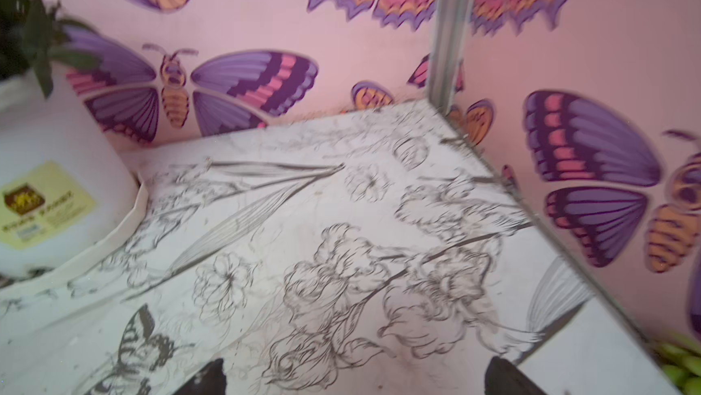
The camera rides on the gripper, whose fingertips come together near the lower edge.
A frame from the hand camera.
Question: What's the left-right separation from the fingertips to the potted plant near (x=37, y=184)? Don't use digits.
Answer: left: two hundred forty-six millimetres

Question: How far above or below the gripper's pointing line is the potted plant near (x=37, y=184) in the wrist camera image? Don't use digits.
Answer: up: nineteen millimetres

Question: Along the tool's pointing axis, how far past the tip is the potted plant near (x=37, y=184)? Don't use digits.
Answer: one hundred thirty-three millimetres

